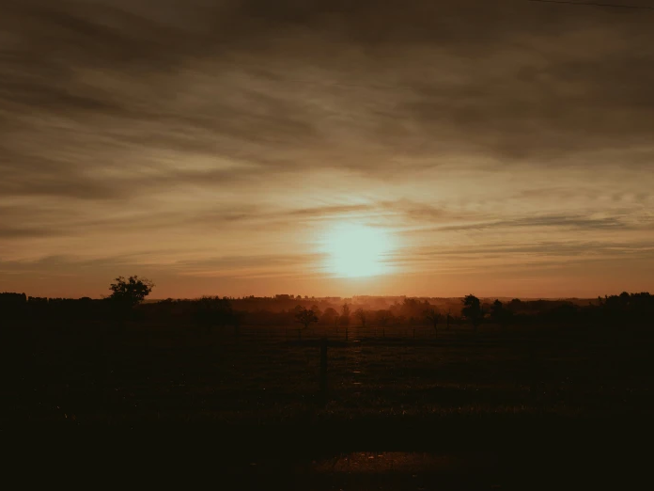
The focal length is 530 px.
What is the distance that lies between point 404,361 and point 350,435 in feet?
92.8

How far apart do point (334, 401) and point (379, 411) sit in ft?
15.5

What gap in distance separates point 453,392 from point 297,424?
1266cm

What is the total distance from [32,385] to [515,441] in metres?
24.8

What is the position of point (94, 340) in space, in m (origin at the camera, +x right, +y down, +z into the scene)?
(-25.92, 10.67, 59.67)

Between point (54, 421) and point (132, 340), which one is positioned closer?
point (54, 421)

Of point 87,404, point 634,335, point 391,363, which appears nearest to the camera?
point 87,404

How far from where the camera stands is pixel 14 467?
8345mm

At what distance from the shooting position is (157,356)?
42965 millimetres

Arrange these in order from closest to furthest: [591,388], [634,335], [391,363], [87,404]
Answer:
[87,404] < [591,388] < [391,363] < [634,335]

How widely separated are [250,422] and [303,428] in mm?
1092

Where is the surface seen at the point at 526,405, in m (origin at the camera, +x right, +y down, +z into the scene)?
(4.96, 3.98, 13.01)

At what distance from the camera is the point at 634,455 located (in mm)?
8843

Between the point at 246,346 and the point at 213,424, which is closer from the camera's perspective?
the point at 213,424

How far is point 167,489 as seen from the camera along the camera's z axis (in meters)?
7.39

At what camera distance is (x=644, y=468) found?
816 cm

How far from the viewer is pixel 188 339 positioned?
6813cm

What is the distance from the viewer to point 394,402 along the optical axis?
17.6 meters

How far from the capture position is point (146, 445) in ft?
30.6

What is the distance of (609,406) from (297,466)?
28.3 feet

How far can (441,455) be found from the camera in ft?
28.9

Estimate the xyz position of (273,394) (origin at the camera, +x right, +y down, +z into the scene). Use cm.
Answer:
(-212, 597, 2121)

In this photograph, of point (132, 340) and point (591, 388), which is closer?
point (591, 388)
